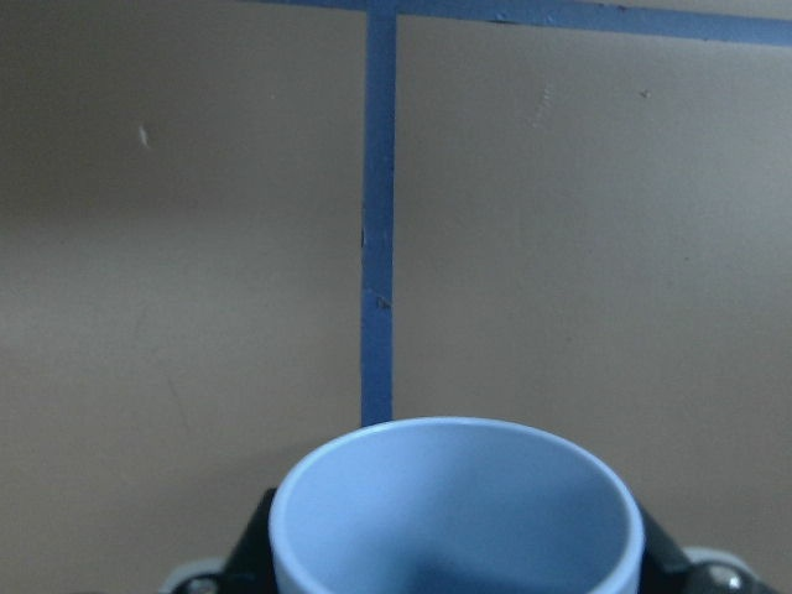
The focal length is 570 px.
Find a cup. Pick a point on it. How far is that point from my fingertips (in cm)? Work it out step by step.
Where the fingertips would meet: at (441, 506), depth ~ 16.0 cm
Cup: at (433, 504), depth ~ 15.3 cm
Ahead = object depth - fingertip depth = 15.3 - 16.0 = -0.7 cm
Right of the fingertips ~ -0.3 cm
Down from the fingertips ~ -0.3 cm
Straight-line distance = sqrt(ahead**2 + right**2 + down**2) = sqrt((-0.7)**2 + (-0.3)**2 + (-0.3)**2) = 0.8 cm
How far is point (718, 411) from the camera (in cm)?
19.9
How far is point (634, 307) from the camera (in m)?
0.197
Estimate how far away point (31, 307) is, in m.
0.173
